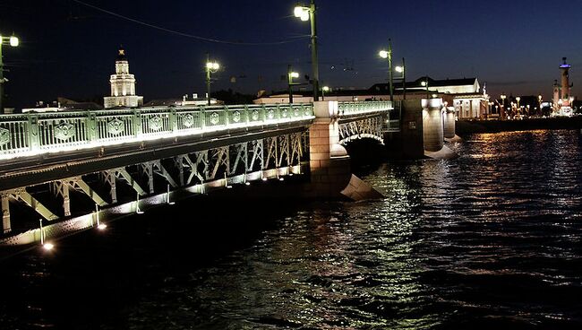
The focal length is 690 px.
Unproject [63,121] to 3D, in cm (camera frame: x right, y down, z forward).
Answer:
(-541, -103, 1631)

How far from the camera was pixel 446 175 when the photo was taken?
4947cm

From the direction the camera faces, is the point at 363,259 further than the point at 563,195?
No

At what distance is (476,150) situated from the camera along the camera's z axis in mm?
77938

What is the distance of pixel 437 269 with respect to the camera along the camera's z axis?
20.9 meters

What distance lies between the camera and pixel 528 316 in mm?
16188

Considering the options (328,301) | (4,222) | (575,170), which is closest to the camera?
(4,222)

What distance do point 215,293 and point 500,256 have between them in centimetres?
967

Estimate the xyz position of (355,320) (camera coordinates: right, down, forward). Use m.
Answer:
(1.51, 3.68, 16.27)

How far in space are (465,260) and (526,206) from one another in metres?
12.5

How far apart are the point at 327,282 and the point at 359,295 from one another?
150 cm

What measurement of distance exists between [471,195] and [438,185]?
5.79 metres

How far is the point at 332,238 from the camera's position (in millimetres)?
26125

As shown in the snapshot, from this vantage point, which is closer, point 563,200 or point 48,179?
point 48,179

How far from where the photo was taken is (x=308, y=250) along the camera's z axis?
945 inches

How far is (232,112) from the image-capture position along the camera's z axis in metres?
24.8

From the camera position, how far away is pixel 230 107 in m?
25.5

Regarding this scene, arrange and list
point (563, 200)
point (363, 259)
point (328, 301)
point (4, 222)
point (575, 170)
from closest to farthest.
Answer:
point (4, 222) < point (328, 301) < point (363, 259) < point (563, 200) < point (575, 170)

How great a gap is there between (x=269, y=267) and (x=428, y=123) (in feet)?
160

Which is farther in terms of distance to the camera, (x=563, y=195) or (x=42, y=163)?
(x=563, y=195)

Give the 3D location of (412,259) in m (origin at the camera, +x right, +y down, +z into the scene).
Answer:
(3.94, 3.07, 22.34)

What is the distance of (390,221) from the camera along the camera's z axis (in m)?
29.5

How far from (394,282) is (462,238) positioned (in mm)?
6802
